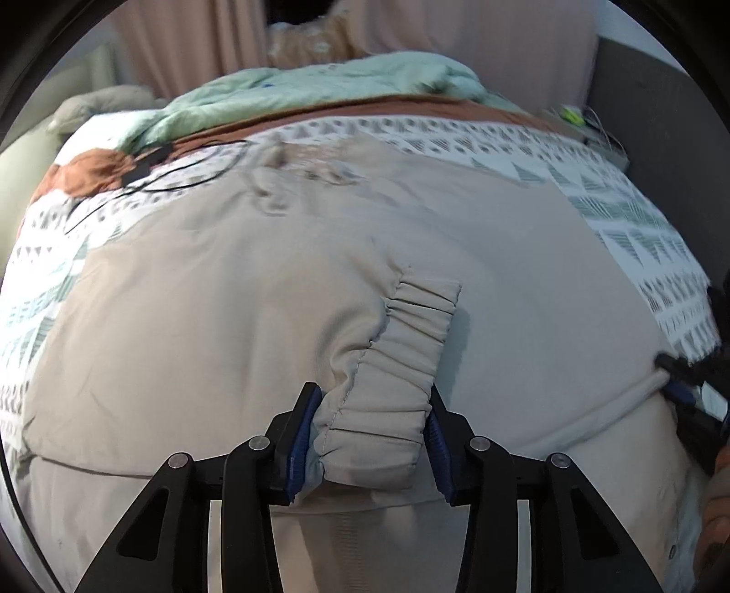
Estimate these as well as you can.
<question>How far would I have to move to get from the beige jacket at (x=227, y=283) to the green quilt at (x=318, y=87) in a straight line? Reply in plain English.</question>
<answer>About 73.8 centimetres.</answer>
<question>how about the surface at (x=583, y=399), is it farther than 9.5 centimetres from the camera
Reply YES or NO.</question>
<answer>YES</answer>
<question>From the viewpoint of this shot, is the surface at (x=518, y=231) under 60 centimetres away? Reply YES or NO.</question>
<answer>YES</answer>
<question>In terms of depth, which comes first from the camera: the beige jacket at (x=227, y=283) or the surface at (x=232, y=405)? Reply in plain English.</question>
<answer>Pretty sure it's the surface at (x=232, y=405).</answer>
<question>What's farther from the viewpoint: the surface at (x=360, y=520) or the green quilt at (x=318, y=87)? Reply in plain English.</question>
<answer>The green quilt at (x=318, y=87) is the more distant one.</answer>
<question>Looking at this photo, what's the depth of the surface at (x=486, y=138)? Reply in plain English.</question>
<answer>40.5 centimetres from the camera.</answer>
